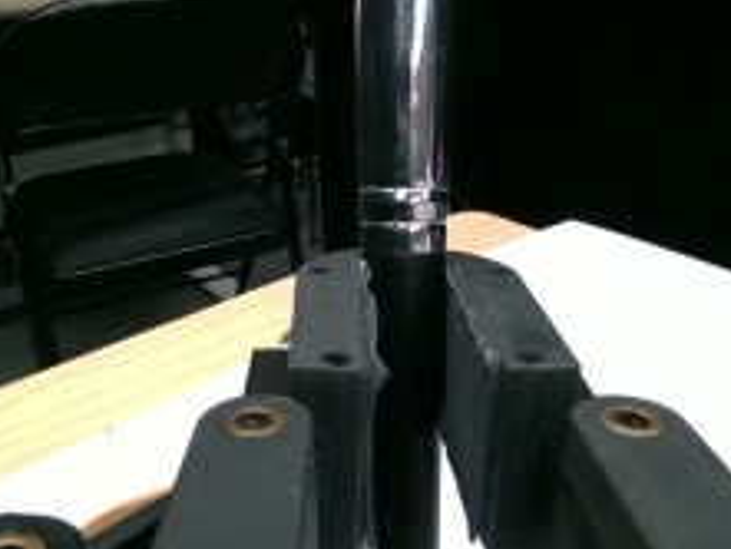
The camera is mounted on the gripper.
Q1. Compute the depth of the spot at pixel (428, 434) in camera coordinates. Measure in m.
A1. 0.094 m.

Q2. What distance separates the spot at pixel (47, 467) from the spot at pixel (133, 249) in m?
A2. 0.788 m.

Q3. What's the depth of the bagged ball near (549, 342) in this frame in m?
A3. Not in this picture.

